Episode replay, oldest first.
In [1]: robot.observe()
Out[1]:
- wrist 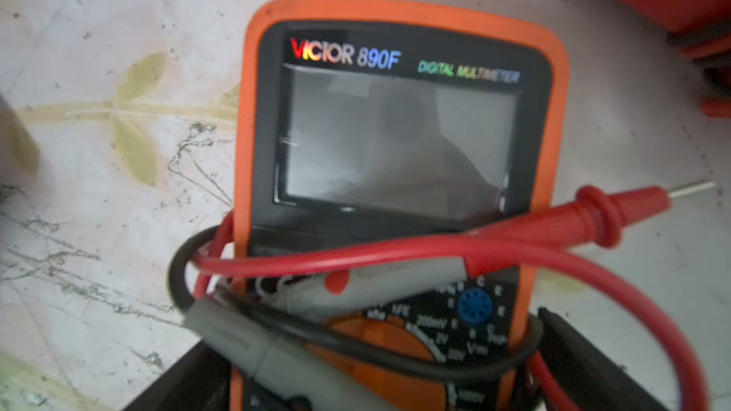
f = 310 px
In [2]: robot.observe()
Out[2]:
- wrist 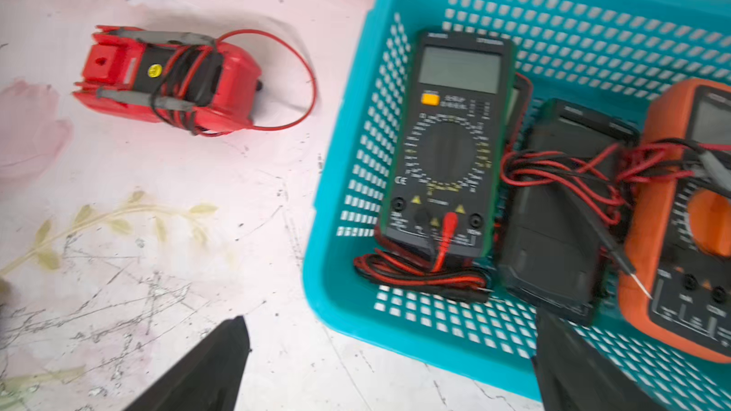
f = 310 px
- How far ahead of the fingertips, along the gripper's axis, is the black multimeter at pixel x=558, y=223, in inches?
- 4.6 inches
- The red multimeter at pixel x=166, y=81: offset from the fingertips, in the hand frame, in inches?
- left: 7.6 inches, up: 1.1 inches and forward: 8.0 inches
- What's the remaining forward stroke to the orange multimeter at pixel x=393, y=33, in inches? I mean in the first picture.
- 0.5 inches
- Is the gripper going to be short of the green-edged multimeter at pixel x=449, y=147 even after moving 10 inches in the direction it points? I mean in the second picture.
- no
